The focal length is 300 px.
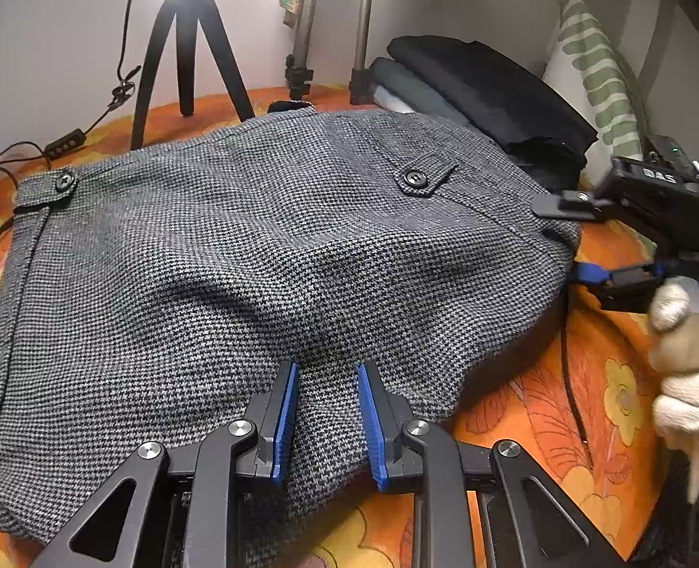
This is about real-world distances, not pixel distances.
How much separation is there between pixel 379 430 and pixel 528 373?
4.99 inches

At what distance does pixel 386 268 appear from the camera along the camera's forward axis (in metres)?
0.133

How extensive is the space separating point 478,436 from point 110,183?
27.3cm

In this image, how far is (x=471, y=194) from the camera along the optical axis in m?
0.196

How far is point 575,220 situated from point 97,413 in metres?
0.270

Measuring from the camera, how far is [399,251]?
0.446ft

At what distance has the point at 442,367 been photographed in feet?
0.411

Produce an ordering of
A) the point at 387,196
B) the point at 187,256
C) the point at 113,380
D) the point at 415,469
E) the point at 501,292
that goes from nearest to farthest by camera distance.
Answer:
the point at 415,469, the point at 113,380, the point at 187,256, the point at 501,292, the point at 387,196

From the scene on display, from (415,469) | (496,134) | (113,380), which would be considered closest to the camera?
(415,469)

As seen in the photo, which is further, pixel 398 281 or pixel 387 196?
pixel 387 196

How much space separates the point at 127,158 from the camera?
0.162 meters

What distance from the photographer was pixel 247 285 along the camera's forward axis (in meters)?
0.121

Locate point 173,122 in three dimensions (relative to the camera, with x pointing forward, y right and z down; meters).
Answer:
(0.269, -0.199, -0.191)

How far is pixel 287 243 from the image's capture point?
14.0 cm

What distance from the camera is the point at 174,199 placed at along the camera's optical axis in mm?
154

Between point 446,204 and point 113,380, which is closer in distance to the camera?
point 113,380

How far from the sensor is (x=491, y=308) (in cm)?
14.1

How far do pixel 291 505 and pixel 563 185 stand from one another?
35.7 centimetres

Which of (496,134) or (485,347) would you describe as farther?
(496,134)

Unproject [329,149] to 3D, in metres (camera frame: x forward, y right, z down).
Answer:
(0.194, -0.013, -0.093)

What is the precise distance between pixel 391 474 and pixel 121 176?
0.228 m

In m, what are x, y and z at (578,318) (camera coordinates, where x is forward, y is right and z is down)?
(0.191, 0.186, 0.026)

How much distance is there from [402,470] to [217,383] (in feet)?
0.244
